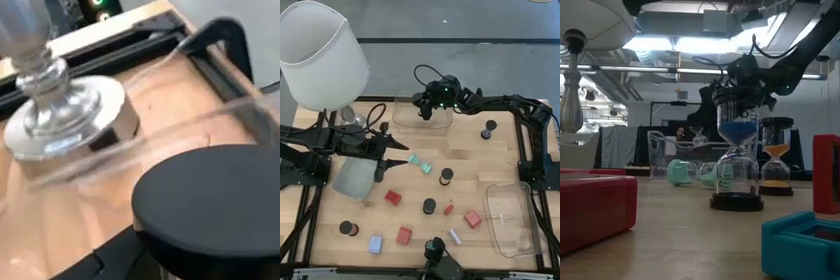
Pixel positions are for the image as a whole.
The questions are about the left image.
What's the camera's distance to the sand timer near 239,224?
Roughly 0.07 m.

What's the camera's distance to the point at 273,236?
Roughly 0.07 m.

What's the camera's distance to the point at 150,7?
Roughly 0.61 m.

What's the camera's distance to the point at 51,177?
Roughly 0.36 m.

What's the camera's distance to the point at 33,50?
Roughly 0.33 m.

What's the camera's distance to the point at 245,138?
Roughly 0.32 m.

